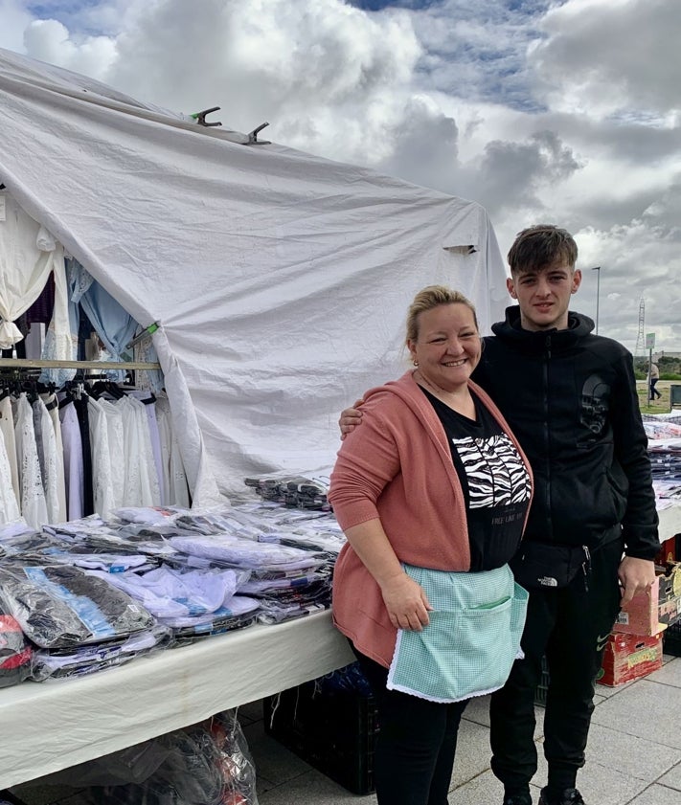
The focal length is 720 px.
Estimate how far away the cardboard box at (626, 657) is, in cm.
327.5
